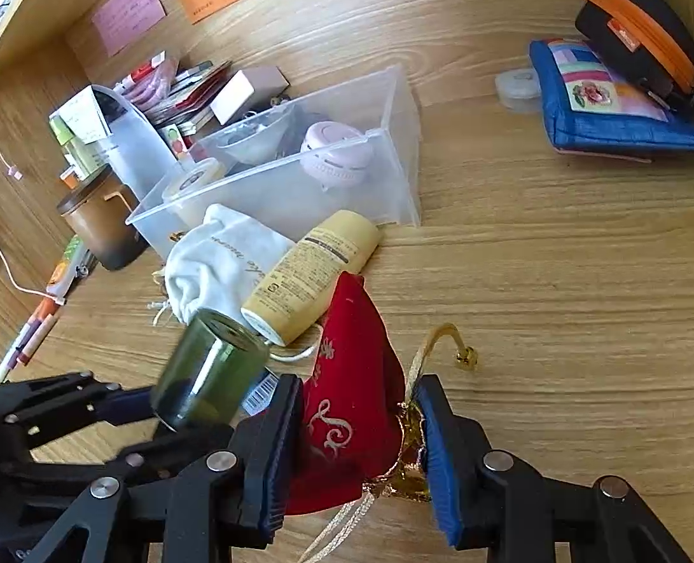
I need to know which of the spot at pixel column 43, row 143 and the spot at pixel column 249, row 259 is farther from the camera. -> the spot at pixel column 43, row 143
what depth is the spot at pixel column 380, row 291 at -> 242 millimeters
The spot at pixel column 397, row 164 is less than 300 millimeters from camera, true? Write 1 for yes and 0 for no. -> 1
What depth would a depth sensor at the camera report for the spot at pixel column 351, row 227? -> 260 millimeters
